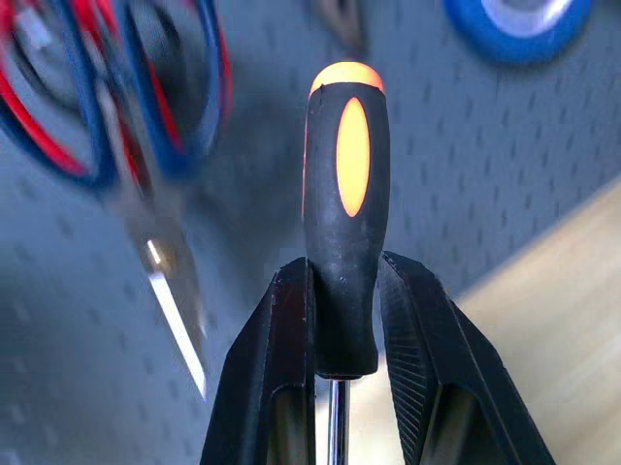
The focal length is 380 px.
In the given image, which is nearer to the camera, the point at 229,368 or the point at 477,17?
the point at 229,368

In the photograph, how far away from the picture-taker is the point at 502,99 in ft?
0.863

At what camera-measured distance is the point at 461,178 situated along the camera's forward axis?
0.274m

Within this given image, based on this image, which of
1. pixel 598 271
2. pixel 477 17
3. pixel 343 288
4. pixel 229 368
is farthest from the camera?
pixel 598 271

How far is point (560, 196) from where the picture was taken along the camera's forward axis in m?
0.312

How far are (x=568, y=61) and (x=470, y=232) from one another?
0.141 m

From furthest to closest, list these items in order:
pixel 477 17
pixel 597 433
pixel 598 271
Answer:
1. pixel 598 271
2. pixel 477 17
3. pixel 597 433

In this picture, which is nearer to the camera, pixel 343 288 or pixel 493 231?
pixel 343 288

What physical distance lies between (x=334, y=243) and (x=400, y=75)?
0.179m

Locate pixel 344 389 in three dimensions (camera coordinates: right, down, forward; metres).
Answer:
(0.009, 0.038, 0.095)

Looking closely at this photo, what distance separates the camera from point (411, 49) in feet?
0.756

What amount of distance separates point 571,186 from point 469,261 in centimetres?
10.8

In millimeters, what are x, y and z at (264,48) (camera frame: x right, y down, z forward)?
(-23, -100, 202)

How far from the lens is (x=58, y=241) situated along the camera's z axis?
20.2 centimetres

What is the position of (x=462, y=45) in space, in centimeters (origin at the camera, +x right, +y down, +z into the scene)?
(9.8, -12.1, 23.8)

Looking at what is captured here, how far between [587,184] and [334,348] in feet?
1.070

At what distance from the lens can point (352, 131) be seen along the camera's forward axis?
0.093 metres

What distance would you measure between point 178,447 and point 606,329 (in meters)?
0.300

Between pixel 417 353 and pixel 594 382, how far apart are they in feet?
0.715

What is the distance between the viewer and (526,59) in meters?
0.246

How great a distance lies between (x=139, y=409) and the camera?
0.256m

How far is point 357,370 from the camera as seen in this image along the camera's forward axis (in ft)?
0.309

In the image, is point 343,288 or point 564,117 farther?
point 564,117
